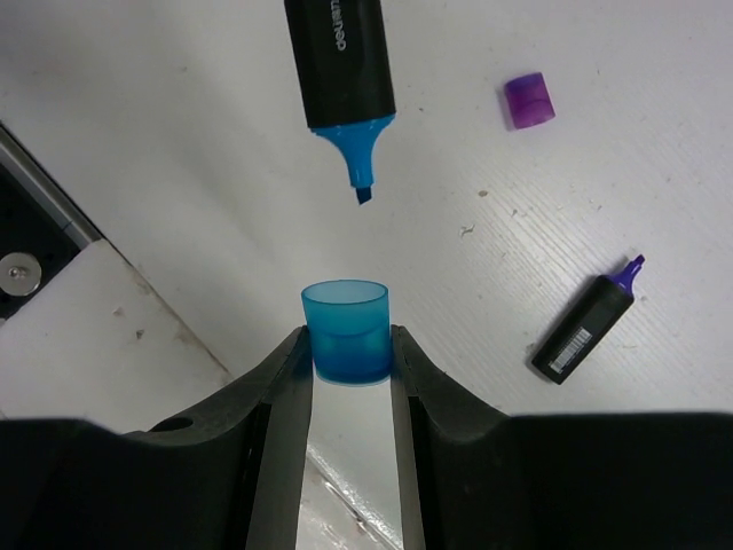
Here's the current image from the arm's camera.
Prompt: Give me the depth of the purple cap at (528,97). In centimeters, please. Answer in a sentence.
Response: The purple cap at (528,97) sits 29.1 centimeters from the camera.

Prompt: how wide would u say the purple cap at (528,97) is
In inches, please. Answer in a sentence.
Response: To fit around the purple cap at (528,97), the fingers should spread 1.0 inches.

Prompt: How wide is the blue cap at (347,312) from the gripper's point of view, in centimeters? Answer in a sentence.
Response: Measured across, the blue cap at (347,312) comes to 2.4 centimeters.

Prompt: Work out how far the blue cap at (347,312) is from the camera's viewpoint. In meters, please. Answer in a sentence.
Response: Looking through the camera, the blue cap at (347,312) is about 0.133 meters away.

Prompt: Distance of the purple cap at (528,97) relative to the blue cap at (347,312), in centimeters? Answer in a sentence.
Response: In the real scene, the blue cap at (347,312) and the purple cap at (528,97) are separated by 23.0 centimeters, point to point.

